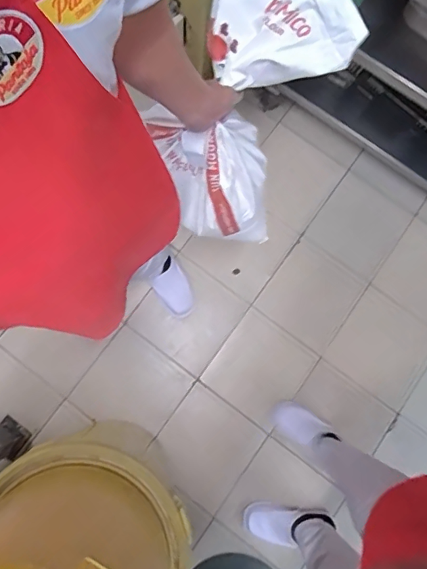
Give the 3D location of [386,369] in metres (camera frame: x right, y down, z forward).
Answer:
(0.551, 0.270, 1.546)

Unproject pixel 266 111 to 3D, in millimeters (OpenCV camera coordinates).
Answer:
(191, -624, 1647)

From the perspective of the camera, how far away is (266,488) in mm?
1478

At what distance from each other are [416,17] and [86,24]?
117.6cm

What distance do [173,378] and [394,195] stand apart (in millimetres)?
965

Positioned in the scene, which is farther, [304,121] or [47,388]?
[304,121]

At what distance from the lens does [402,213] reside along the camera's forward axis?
5.272 ft

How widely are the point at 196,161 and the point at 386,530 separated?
687mm

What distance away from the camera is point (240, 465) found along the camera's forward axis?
1436mm

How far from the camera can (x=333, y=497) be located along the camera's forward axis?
1.49m

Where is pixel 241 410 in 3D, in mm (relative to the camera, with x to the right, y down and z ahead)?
(86, 390, 1495)

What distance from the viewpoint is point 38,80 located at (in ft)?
0.84

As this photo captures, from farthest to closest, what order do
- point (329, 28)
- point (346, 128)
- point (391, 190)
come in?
point (391, 190) → point (346, 128) → point (329, 28)

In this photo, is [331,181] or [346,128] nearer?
[346,128]

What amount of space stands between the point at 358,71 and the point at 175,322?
3.024ft

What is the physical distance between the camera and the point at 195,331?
60.34 inches

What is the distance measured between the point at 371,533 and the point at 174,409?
0.79 meters

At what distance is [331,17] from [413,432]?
4.195 ft

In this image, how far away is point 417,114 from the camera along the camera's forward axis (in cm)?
129.3

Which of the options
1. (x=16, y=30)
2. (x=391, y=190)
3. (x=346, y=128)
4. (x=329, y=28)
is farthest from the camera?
(x=391, y=190)

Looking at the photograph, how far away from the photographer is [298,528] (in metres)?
1.40

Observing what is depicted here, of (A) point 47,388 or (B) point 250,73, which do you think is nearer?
(B) point 250,73

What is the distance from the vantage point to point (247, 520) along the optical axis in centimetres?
143.1
